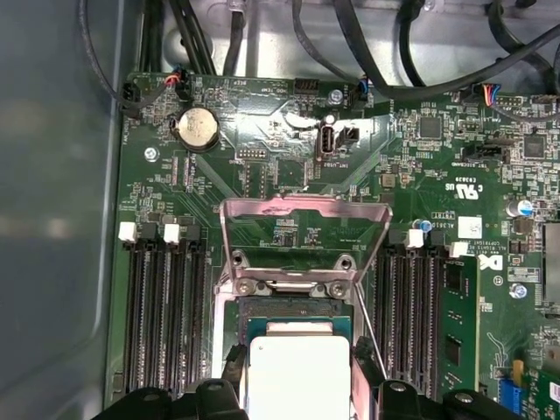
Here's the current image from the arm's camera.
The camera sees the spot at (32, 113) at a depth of 11.3cm.
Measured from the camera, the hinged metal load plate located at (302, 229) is 18.0cm away.
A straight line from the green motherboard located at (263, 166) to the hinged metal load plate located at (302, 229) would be 3.8cm long.
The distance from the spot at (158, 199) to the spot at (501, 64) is 18.8cm.
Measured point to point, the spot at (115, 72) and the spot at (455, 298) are 20.0cm apart.
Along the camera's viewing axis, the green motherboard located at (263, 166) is 18.1cm out.
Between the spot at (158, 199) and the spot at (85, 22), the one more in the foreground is the spot at (85, 22).
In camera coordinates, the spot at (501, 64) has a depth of 17.4cm.
